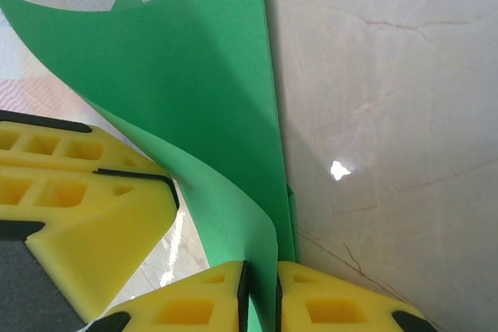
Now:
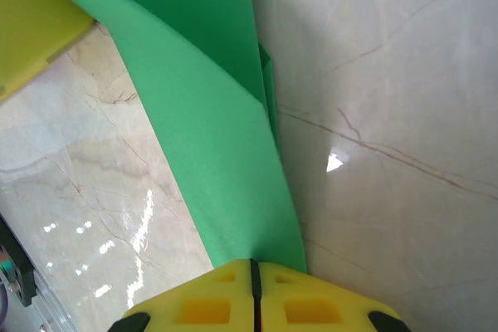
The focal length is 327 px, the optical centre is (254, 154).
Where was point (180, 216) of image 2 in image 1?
hidden
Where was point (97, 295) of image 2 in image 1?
hidden
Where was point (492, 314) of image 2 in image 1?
out of view
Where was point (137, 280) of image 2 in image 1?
hidden
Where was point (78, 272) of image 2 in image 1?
hidden
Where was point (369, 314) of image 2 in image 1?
on the gripper
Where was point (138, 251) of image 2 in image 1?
hidden
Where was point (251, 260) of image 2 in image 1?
on the gripper
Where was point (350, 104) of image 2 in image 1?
[352, 242]
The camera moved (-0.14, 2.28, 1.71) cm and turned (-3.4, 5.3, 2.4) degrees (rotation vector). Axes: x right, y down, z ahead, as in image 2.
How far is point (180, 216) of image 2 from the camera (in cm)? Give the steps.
Same point in image 1: hidden, so can't triangulate
Depth by eye: about 10.3 cm
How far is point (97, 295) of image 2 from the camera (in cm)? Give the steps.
Same point in image 1: hidden, so can't triangulate
Depth by eye: about 18.5 cm
